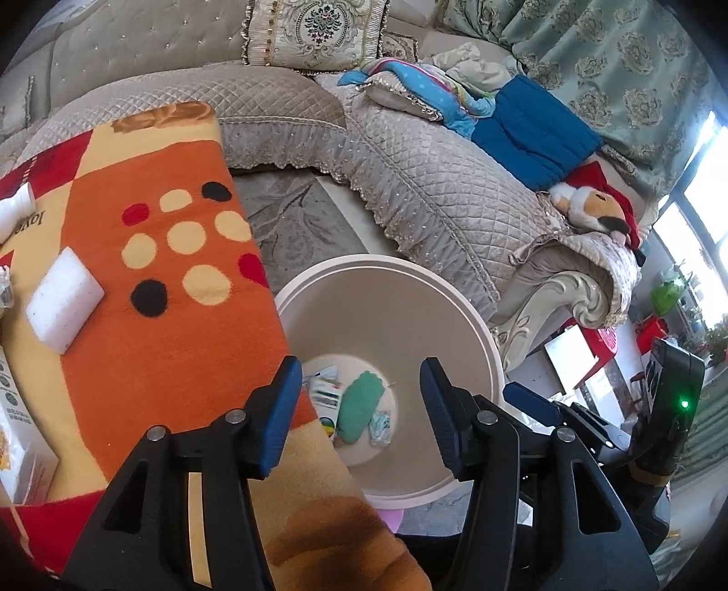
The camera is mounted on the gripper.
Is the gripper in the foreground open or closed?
It is open.
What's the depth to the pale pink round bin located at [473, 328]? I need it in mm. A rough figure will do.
314 mm.
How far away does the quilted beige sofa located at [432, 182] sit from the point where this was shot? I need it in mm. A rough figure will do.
682 mm.
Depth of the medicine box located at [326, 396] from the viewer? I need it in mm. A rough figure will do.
416 mm.
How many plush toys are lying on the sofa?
There is one plush toy on the sofa.
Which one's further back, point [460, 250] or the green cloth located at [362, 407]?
Point [460, 250].
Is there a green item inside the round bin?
Yes, there is a green item inside the round bin.
